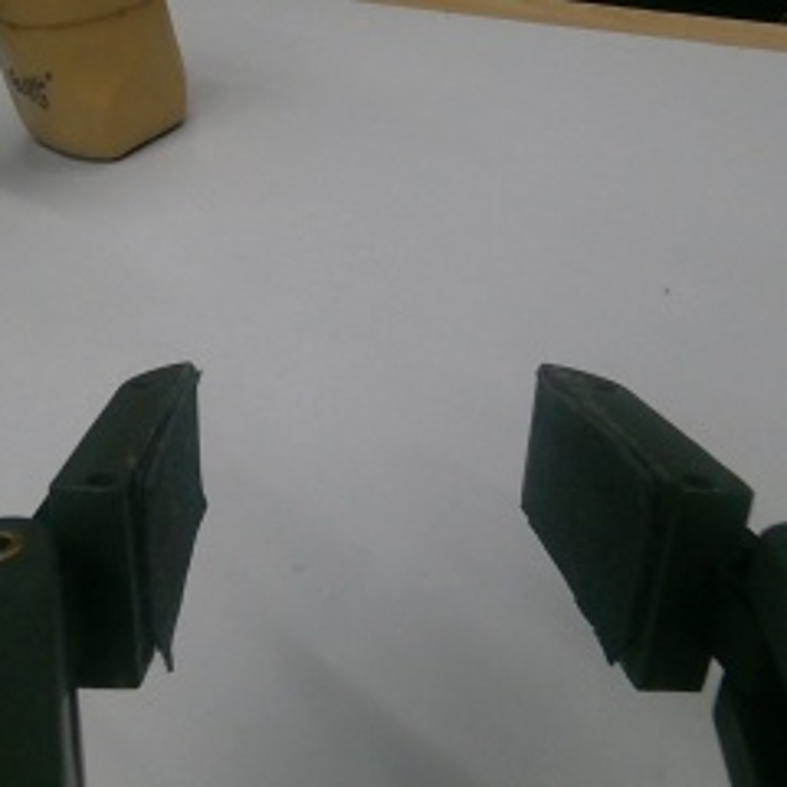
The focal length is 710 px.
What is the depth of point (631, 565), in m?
0.078
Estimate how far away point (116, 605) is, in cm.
7.6
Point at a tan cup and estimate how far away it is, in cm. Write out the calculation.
Pixel: (86, 50)
Edges: (8, 80), (185, 80)
Apparent span = 185 - 8 = 177 px
Real span ≈ 7.5 cm
Distance from the camera = focal length * real span / apparent span = 710 * 7.5 / 177 = 30.1 cm
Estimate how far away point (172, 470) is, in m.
0.089
